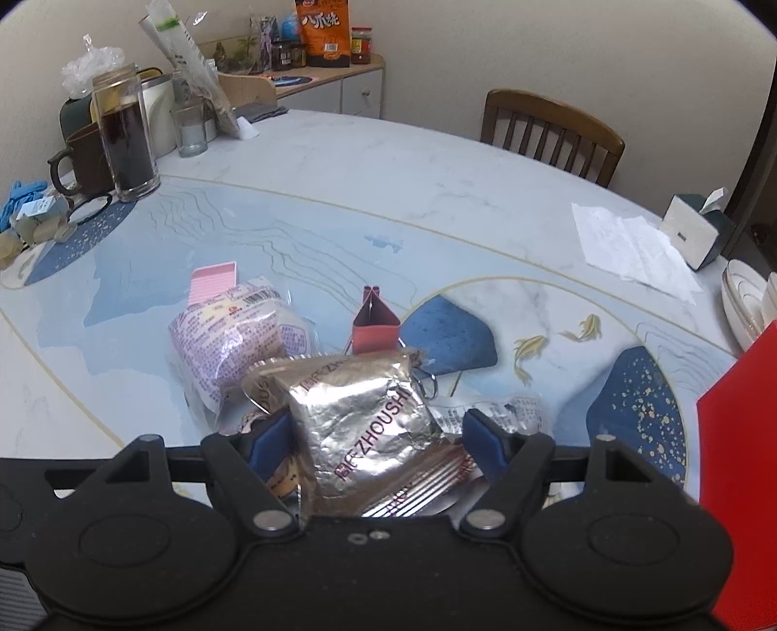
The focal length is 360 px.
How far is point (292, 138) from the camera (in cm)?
48.3
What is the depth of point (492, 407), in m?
0.202
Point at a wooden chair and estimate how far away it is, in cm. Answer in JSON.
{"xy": [548, 131], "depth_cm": 92.6}
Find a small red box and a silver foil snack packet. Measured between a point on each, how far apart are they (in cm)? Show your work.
Small red box: at (375, 326), depth ≈ 18.6 cm
Silver foil snack packet: at (368, 428), depth ≈ 13.5 cm
Difference across the image ≈ 4.0 cm
Depth difference = 18.6 − 13.5 = 5.1 cm
Straight-line distance = √(difference across the image² + depth difference²) = √(4.0² + 5.1²) = 6.5 cm
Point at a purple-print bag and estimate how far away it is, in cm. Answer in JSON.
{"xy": [228, 335], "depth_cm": 17.8}
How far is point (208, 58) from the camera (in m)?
0.605
